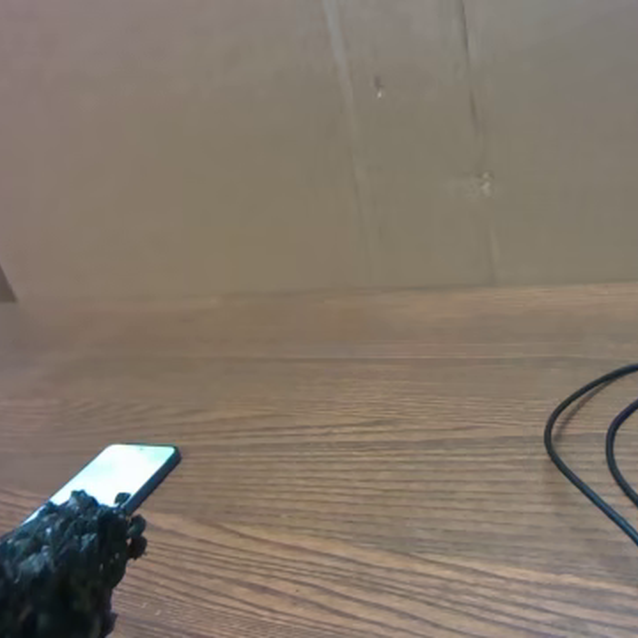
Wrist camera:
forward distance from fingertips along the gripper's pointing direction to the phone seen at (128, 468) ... 28 cm
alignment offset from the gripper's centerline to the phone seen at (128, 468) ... Left: 22 cm, down: 22 cm
